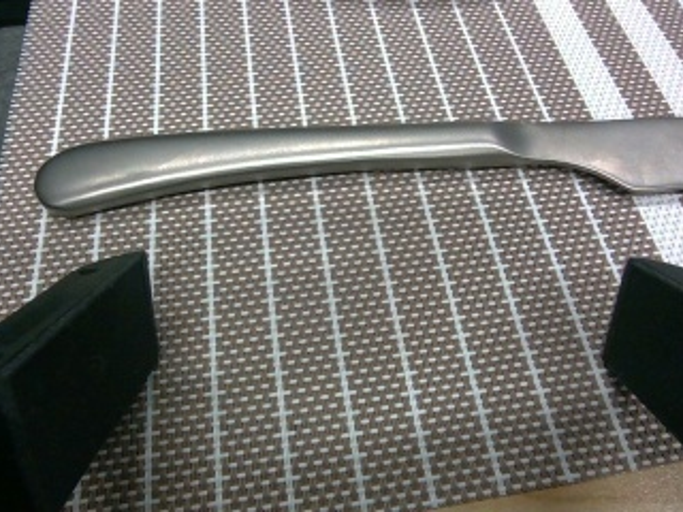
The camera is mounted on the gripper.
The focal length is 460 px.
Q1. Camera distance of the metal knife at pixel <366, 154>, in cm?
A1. 11.1

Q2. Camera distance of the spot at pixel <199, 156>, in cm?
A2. 10.9

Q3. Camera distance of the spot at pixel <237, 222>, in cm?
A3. 10.7

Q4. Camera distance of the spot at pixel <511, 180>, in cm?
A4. 11.3

